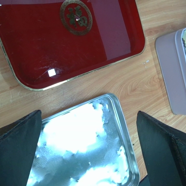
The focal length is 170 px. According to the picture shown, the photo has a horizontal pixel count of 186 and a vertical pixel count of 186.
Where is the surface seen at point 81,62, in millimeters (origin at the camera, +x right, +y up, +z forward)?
(-18, 46, 258)

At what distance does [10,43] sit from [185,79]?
310 millimetres

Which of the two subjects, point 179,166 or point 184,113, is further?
point 184,113

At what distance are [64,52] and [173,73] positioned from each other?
229 millimetres

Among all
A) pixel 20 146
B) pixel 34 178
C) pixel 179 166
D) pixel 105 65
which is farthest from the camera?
pixel 105 65

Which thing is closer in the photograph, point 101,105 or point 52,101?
point 52,101

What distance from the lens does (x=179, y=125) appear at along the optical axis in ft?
1.303

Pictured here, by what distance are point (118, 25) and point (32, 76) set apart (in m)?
0.179

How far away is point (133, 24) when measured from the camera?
313 mm

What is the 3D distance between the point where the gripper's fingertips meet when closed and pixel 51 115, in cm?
10.1

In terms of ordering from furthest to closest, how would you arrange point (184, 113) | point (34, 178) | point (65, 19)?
point (184, 113) > point (65, 19) > point (34, 178)

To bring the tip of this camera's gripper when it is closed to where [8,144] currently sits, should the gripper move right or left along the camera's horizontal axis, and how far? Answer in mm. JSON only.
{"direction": "left", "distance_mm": 41}

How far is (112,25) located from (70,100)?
0.152 metres

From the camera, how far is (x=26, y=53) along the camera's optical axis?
0.710 ft

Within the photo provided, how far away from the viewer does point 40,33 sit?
0.227 m

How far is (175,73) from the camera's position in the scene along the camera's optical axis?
1.119ft

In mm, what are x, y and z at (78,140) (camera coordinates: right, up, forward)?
(-22, -72, 253)

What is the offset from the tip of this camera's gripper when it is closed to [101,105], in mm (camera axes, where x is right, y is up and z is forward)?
(17, 0, 128)

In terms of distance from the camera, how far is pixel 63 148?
24.0cm

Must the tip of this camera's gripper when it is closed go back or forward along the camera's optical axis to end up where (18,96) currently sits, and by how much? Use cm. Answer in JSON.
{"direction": "forward", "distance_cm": 6.3}

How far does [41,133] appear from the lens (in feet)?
0.733

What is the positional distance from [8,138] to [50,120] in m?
0.146

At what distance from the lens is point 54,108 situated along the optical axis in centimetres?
23.6

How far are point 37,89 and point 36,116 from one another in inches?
3.11

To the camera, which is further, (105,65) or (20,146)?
(105,65)

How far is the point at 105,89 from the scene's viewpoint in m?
0.285

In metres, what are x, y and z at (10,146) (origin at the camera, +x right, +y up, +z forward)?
(-0.045, -0.028, 0.088)
